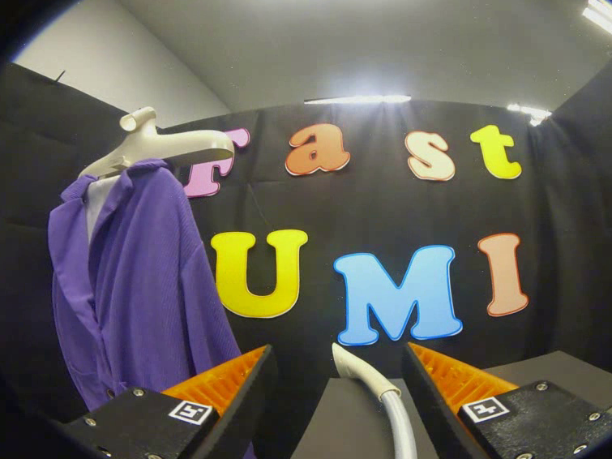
From where this photo was taken, how far away is the surface at (x=461, y=348) (m)?

0.57 m

From where this photo was taken, how far away is the surface at (x=199, y=93) (m)?

2.23 m

From where this photo was taken, how far away is the surface at (x=271, y=287) (m)?

0.77 m

From where this photo was taken, how far away is the surface at (x=205, y=95) (m)?

2.34 m

From where this photo was taken, how far away is the surface at (x=293, y=160) (m)?

0.90 m

From where this photo was taken, how far away is the surface at (x=320, y=79) (m)?

2.27 m

